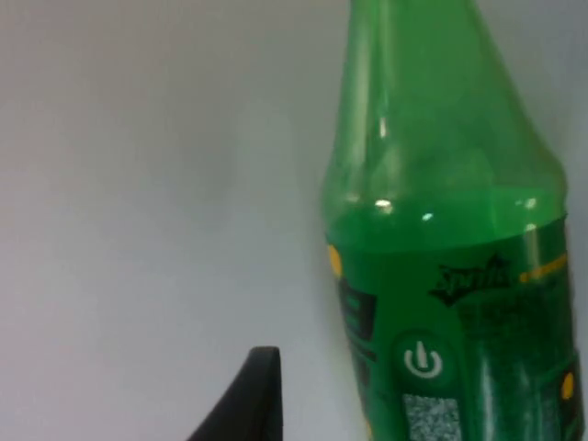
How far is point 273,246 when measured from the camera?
174 millimetres

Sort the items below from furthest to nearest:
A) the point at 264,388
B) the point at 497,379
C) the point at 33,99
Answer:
the point at 33,99 → the point at 497,379 → the point at 264,388

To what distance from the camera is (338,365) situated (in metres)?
0.183

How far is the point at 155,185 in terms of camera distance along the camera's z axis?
0.168 m

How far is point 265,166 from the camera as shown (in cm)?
16.9

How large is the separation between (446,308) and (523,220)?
0.085ft

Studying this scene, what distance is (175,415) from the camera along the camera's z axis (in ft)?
0.599

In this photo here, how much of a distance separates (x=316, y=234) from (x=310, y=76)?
47mm

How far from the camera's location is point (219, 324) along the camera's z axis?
0.178 meters

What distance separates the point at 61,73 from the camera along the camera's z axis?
159 mm

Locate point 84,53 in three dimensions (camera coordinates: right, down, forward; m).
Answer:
(-0.060, -0.049, 0.159)

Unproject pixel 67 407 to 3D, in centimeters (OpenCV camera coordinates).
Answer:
(-7.3, 5.6, 17.9)

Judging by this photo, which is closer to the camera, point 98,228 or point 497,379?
point 497,379

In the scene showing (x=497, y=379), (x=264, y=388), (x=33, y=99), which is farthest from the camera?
(x=33, y=99)

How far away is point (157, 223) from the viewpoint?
0.170m

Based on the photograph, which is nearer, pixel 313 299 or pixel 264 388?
pixel 264 388

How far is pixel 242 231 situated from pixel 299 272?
0.022m

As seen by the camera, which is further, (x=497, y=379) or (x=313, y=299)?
(x=313, y=299)

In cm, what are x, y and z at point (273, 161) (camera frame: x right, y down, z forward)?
(-0.7, -2.1, 16.9)

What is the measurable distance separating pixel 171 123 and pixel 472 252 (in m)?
0.093

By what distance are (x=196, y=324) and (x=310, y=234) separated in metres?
0.046

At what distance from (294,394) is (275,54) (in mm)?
107

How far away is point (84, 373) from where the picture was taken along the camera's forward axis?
178 millimetres
